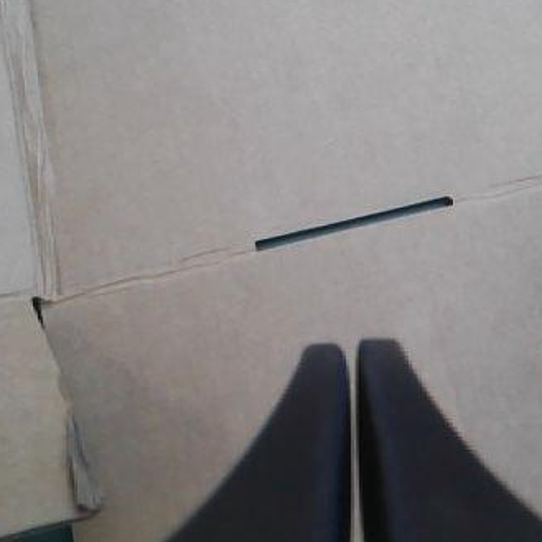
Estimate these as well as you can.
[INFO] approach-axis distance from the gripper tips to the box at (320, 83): 142 millimetres
